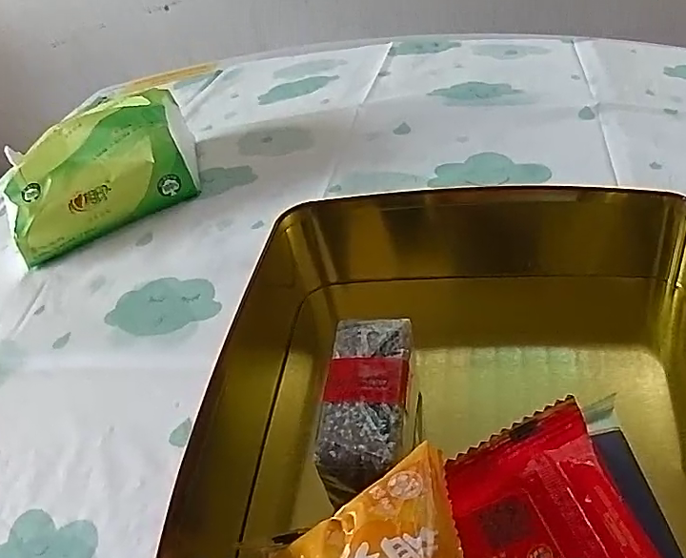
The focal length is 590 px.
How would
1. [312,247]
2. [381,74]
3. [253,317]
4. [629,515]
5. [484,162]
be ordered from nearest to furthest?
[629,515] → [253,317] → [312,247] → [484,162] → [381,74]

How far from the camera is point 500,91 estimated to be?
0.416m

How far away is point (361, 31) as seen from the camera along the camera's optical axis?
3.882 ft

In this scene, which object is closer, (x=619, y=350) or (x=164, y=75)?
(x=619, y=350)

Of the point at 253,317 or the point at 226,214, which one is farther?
the point at 226,214

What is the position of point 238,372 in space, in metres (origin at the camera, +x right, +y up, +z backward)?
(-0.036, -0.031, -0.197)

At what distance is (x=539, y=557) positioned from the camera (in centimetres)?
13.6

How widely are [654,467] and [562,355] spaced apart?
0.061 meters

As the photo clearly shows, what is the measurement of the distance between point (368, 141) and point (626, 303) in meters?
0.211

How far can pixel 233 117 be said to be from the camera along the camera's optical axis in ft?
1.561

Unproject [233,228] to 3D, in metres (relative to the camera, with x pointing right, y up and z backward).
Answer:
(-0.064, 0.031, -0.343)

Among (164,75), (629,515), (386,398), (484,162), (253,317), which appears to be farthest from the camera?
(164,75)

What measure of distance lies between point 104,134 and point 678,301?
348mm

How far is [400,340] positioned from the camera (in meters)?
0.198

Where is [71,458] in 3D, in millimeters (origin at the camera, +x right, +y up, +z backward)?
(-125, -75, -239)

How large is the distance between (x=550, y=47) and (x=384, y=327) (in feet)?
1.310

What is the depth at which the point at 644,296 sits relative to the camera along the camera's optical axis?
238mm

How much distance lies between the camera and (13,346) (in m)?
0.316

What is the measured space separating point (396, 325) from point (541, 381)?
6.4 centimetres

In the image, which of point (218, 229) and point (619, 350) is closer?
point (619, 350)

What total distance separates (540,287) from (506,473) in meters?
0.114

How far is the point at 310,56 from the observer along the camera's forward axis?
56.2cm

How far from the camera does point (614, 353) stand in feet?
0.721
